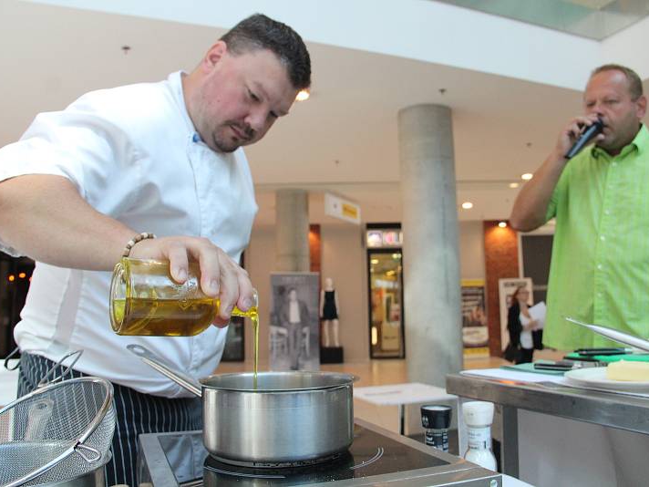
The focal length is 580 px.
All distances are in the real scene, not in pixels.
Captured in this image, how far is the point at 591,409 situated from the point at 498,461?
0.50 metres

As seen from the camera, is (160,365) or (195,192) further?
(195,192)

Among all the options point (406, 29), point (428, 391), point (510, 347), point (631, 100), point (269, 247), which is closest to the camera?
point (631, 100)

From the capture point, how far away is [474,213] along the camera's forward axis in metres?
13.4

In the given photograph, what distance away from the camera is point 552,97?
5777mm

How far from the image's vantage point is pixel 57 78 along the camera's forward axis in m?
5.12

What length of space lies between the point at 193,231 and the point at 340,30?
382cm

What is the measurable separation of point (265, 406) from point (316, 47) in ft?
14.3

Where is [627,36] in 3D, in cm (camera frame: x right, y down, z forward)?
(284, -193, 546)

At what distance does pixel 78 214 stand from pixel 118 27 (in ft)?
13.0

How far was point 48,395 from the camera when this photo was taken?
86 centimetres

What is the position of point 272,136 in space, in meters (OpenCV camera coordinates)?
(-0.62, -1.29, 7.03)

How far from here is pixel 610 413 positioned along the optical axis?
92cm

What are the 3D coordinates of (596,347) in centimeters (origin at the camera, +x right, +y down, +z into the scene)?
(69, 27, 148)

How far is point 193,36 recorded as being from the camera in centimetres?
445

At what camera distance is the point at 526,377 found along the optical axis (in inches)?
48.8

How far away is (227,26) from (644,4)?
12.4 feet

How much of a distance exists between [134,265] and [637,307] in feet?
4.94

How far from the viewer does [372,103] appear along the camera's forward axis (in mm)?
5941

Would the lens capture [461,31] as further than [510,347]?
No

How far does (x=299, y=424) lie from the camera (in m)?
0.68

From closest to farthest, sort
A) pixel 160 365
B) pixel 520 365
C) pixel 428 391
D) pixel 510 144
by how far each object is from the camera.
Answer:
pixel 160 365 < pixel 520 365 < pixel 428 391 < pixel 510 144

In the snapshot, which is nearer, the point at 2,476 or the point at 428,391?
the point at 2,476
